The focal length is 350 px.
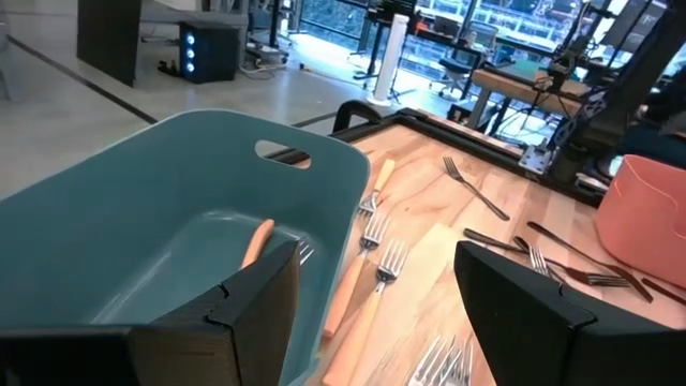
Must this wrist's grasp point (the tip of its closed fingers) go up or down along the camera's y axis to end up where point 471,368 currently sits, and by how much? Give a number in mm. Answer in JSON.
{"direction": "down", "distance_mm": 129}

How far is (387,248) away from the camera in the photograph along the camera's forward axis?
417 millimetres

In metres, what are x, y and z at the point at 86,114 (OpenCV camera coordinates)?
(-1.535, -0.484, 2.024)

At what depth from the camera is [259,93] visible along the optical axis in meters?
3.040

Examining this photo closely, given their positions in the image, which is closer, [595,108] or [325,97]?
[595,108]

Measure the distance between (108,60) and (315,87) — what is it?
5.847ft

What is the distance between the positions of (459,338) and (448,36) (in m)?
3.771

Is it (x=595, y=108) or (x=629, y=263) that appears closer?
(x=629, y=263)

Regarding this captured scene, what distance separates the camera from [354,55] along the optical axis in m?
4.314

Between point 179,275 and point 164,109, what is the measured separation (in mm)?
2379

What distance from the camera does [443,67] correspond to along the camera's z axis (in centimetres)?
367.6

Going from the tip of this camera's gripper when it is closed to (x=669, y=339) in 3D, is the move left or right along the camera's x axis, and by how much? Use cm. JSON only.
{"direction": "right", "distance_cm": 3.1}

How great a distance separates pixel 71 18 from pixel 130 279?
15.446 feet

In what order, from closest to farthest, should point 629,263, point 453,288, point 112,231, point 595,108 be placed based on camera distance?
point 112,231, point 453,288, point 629,263, point 595,108

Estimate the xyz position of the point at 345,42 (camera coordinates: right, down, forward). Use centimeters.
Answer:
(-1.0, -192.3, 432.3)

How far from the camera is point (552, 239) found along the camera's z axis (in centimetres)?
52.8

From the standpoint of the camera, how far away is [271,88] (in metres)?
3.222

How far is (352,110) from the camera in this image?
2.464ft

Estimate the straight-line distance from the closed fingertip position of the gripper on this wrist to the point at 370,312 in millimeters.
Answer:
234

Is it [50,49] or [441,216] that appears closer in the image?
[441,216]

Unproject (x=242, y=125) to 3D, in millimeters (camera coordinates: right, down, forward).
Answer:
(-101, -68, 337)

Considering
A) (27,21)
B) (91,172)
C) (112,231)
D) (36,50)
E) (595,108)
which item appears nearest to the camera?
(91,172)

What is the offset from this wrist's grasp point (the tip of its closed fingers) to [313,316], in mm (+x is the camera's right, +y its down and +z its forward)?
(-39, 87, 195)

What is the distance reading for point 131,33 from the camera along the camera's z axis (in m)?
2.385

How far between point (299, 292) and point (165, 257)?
0.127m

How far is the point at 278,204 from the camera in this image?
37.5 cm

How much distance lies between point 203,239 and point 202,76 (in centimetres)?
300.6
